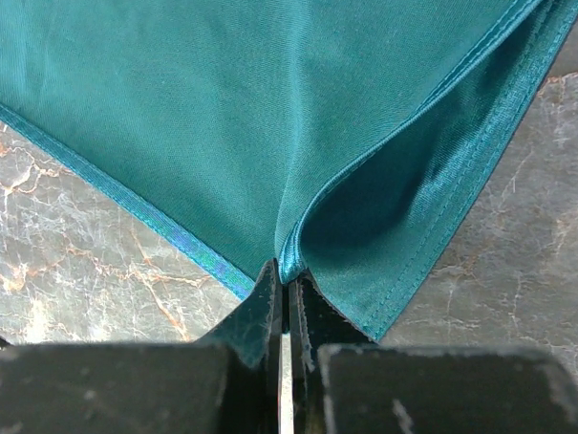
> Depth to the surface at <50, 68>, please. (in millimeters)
It's roughly 226 mm from the lens.
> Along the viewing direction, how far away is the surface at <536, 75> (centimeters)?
Somewhere near 12.2 cm.
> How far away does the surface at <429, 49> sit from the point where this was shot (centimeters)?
Approximately 13.5 cm.
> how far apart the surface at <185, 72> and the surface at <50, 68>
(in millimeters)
Around 97 mm, point to point.
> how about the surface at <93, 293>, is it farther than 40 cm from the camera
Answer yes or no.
no
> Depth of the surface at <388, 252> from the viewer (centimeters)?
15.2 cm, roughly.
